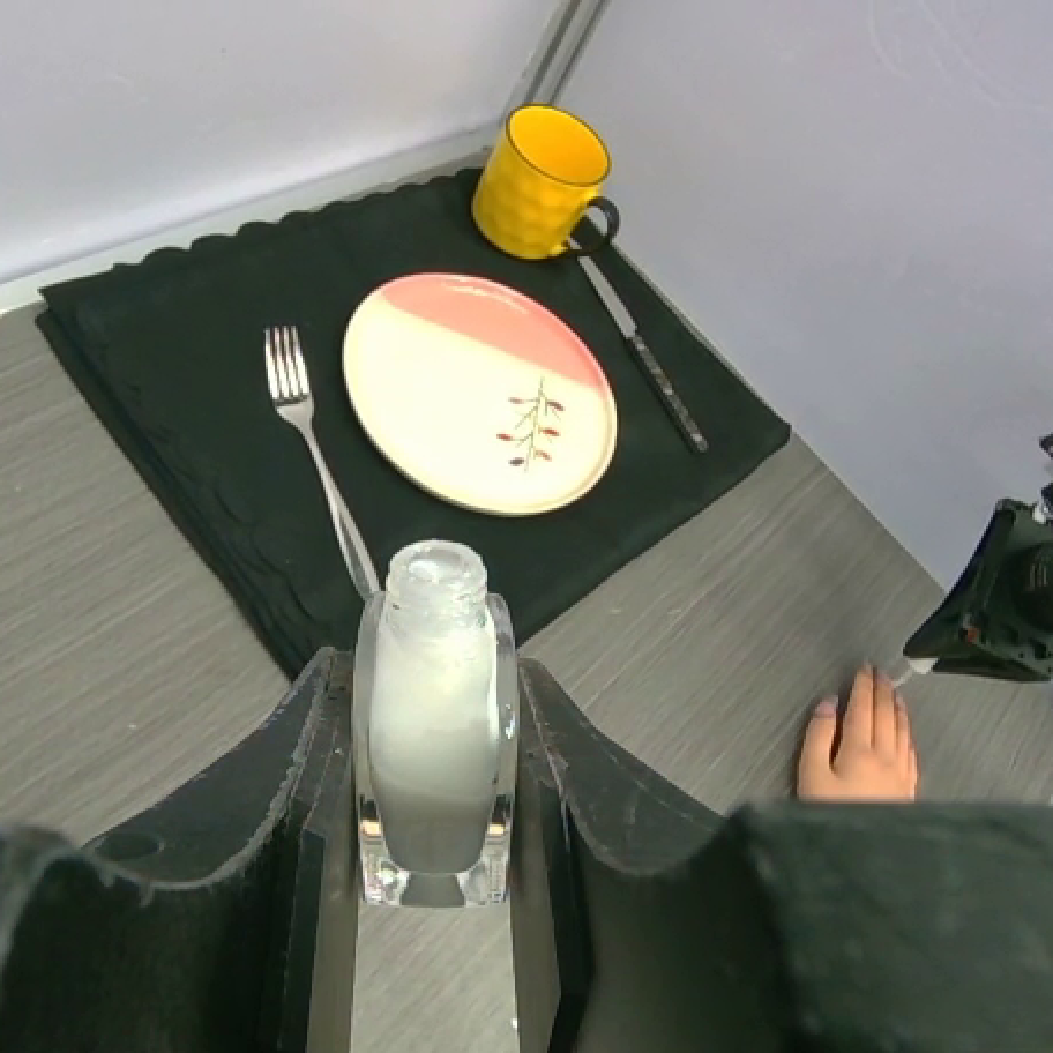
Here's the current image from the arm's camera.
Q1. Would the bottle seen at (437, 652) take up less room on the table than the pink plate seen at (479, 393)?
A1. yes

Q2. Suppose the bottle seen at (437, 652) gets the label 'larger item' and the pink plate seen at (479, 393) gets 'smaller item'. Is that labeling mistaken?
A2. yes

